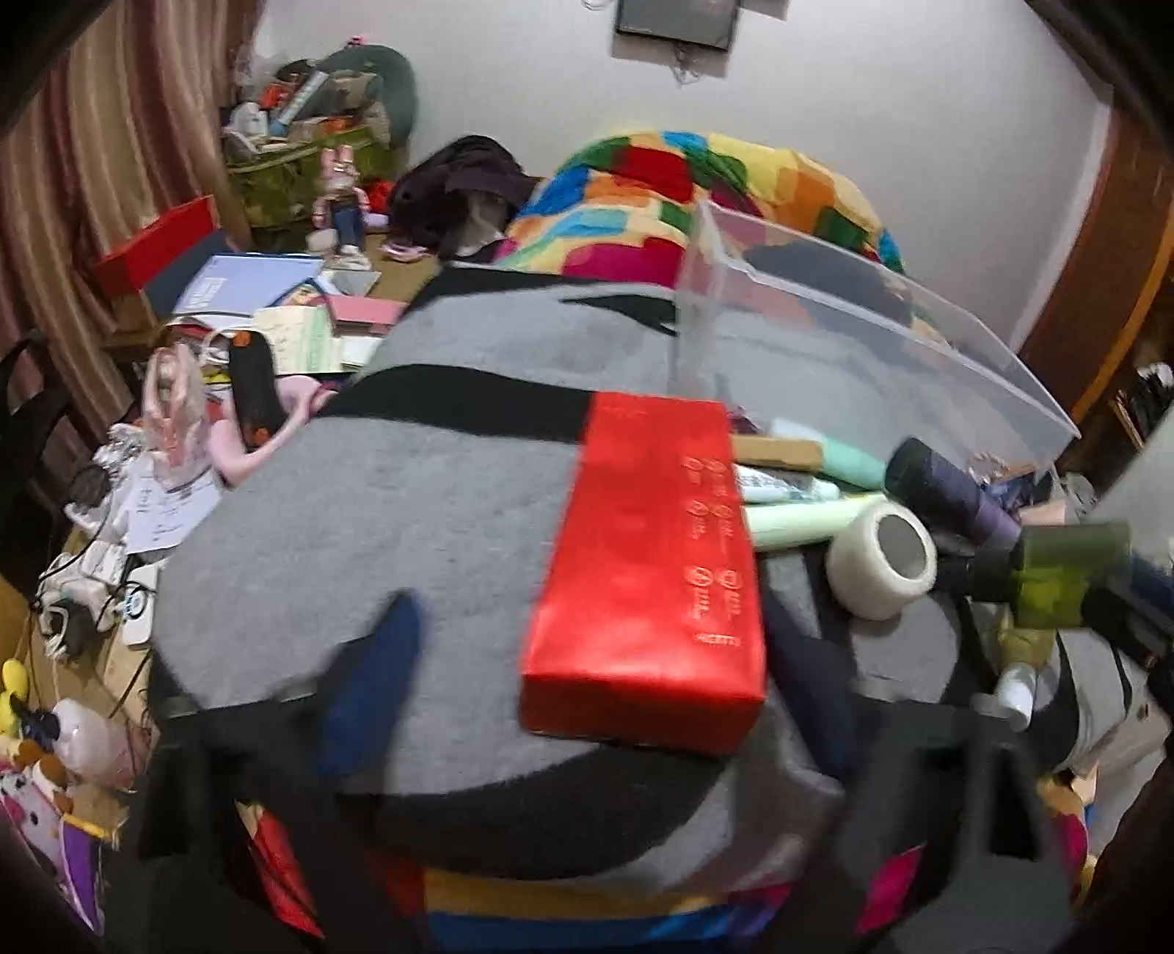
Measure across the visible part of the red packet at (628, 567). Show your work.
Actual span ≈ 5.2 cm
Edges: (552, 558), (755, 583)
Span in pixels = √((755 - 552)² + (583 - 558)²) = 205 px
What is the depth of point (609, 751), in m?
0.098
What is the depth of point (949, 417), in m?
0.169
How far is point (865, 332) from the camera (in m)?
0.153
